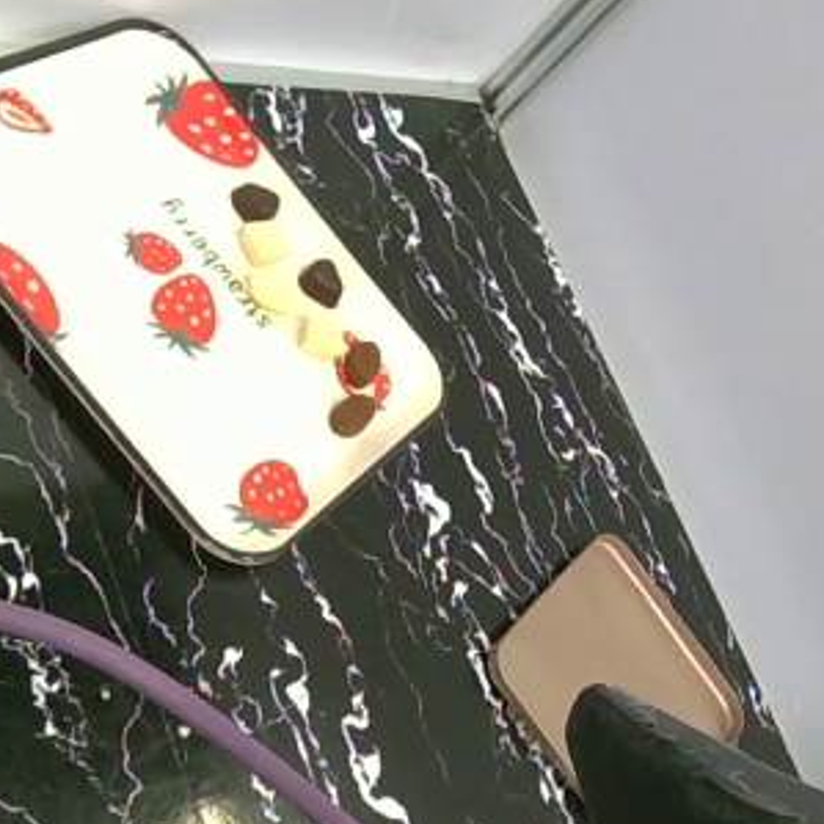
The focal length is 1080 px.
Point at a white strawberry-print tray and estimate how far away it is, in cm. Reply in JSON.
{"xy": [95, 172], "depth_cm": 69.9}
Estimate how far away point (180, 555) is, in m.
0.634
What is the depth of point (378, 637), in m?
0.687
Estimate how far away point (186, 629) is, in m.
0.618
